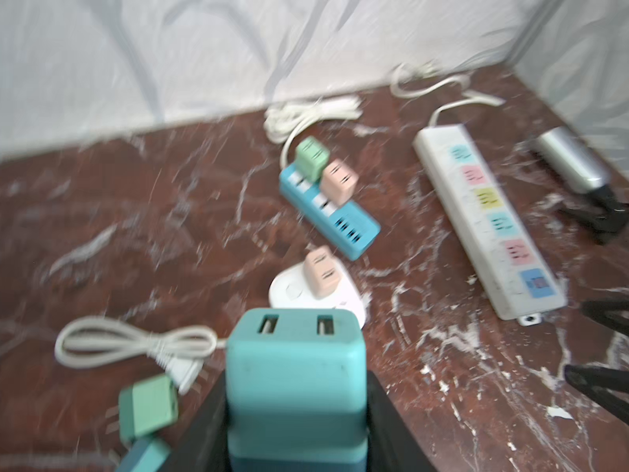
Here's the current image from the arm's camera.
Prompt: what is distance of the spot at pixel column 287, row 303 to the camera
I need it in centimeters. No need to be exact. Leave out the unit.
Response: 31

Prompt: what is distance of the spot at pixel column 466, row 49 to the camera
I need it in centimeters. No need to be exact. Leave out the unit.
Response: 62

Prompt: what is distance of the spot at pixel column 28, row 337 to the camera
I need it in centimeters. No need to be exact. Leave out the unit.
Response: 29

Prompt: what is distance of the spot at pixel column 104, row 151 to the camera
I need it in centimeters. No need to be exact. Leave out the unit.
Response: 41

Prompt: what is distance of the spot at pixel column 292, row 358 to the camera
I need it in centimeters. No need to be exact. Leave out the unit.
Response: 7

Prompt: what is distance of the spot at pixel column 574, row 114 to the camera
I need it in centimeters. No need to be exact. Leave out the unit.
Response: 60

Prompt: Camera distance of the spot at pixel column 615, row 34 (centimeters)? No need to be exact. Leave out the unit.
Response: 52

